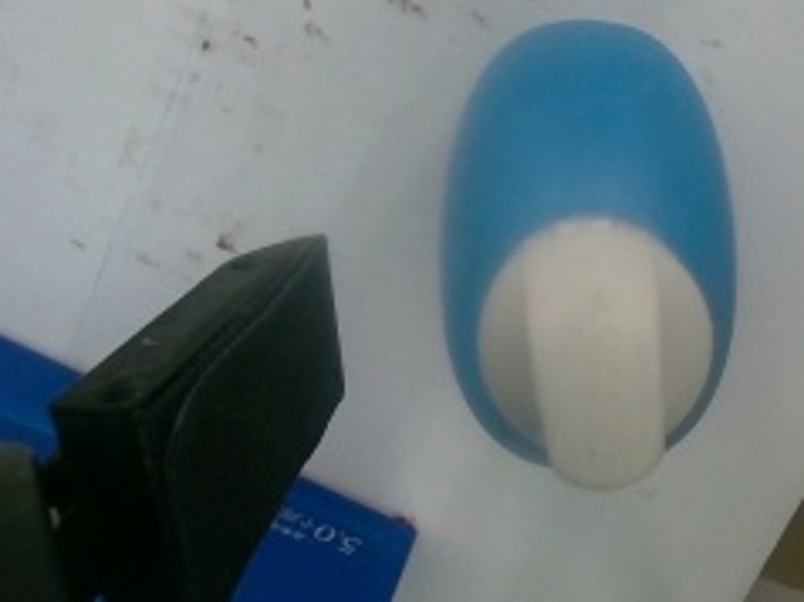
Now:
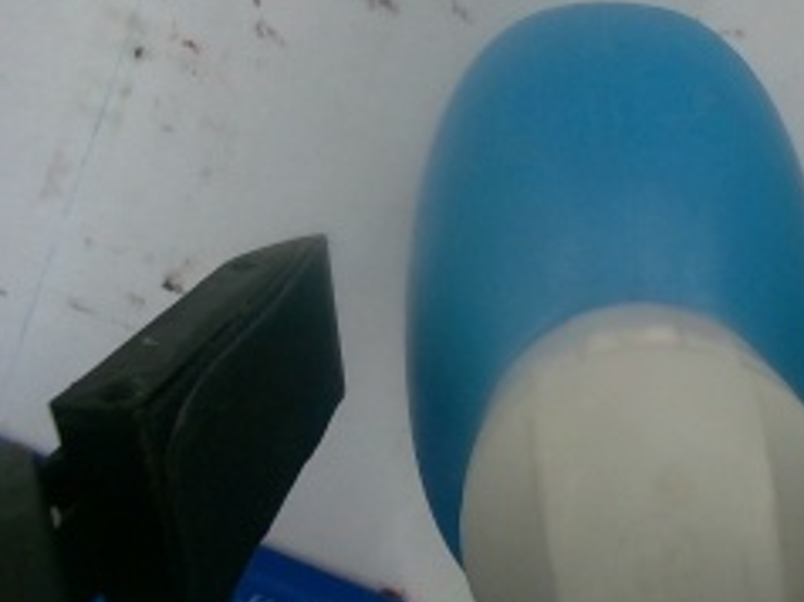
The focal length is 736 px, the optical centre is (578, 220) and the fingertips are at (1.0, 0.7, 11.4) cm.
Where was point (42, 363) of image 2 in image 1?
[112, 308]
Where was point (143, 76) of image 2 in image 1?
[209, 65]
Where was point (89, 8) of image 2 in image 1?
[166, 6]
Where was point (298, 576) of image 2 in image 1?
[326, 500]
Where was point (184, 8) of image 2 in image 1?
[246, 8]
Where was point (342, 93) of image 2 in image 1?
[377, 85]
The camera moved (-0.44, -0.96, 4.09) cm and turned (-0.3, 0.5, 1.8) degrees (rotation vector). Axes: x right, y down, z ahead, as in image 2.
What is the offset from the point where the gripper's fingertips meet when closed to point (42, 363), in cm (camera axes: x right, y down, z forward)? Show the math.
Same point in image 1: (112, 308)
Lens distortion: small
Corrected for the turn = (112, 308) rotated by (0.3, -0.5, -1.8) degrees = (106, 319)
Parallax in x = 106 − 42 = 64 px
Pixels from centre = 106 − 578 = -472 px
Depth = (focal length × move right − pixels from centre × move ahead) ÷ parallax = (736 × (-0.44) − (-472) × 4.09) ÷ 64 = (-323.84 − (-1930.48)) ÷ 64 = 1606.64 ÷ 64 = 25.1 cm
Right of the camera ≈ -18.5 cm
Down from the camera ≈ 4.9 cm
Offset = (right, down, depth) − fingertips = (-18.5, 4.9, 25.1) − (1.0, 0.7, 11.4) = (-19.5, 4.2, 13.7) cm
Between the fingers? no
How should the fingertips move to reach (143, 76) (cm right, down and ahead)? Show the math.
Same point in image 1: (209, 65)
Lens distortion: small
Corrected for the turn = (209, 65) rotated by (0.3, -0.5, -1.8) degrees = (196, 72)
Parallax in x = 196 − 143 = 53 px
Pixels from centre = 196 − 578 = -382 px
Depth = (focal length × move right − pixels from centre × move ahead) ÷ parallax = (736 × (-0.44) − (-382) × 4.09) ÷ 53 = (-323.84 − (-1562.38)) ÷ 53 = 1238.54 ÷ 53 = 23.4 cm
Right of the camera ≈ -14.0 cm
Down from the camera ≈ -4.6 cm
Offset = (right, down, depth) − fingertips = (-14.0, -4.6, 23.4) − (1.0, 0.7, 11.4) = (-15.0, -5.3, 12.0) cm
Between the fingers? no
